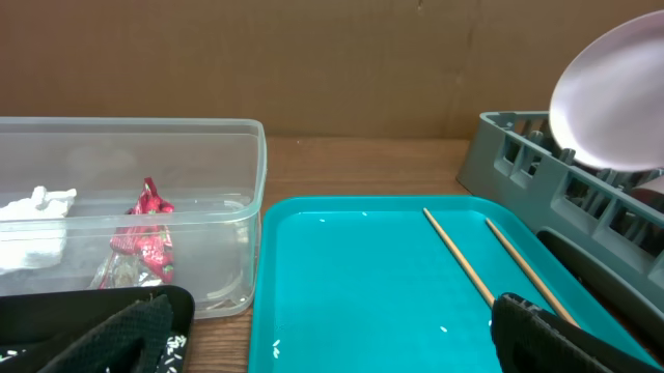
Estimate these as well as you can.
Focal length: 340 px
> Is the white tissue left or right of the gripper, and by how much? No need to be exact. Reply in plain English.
20 cm to the left, approximately.
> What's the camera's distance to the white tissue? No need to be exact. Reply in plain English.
22 cm or so.
